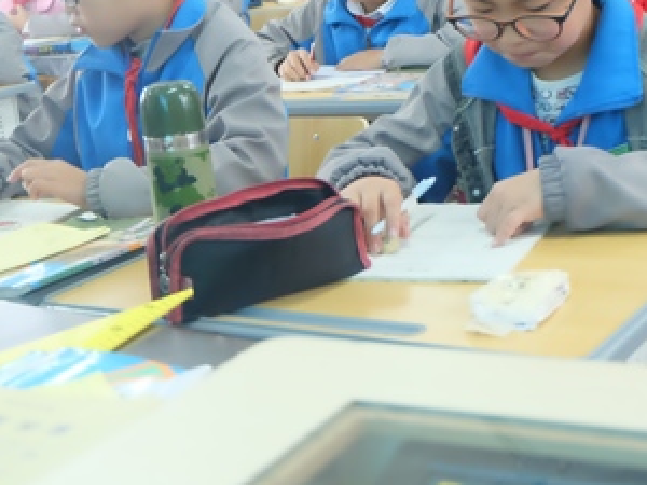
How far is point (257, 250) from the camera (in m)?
1.164
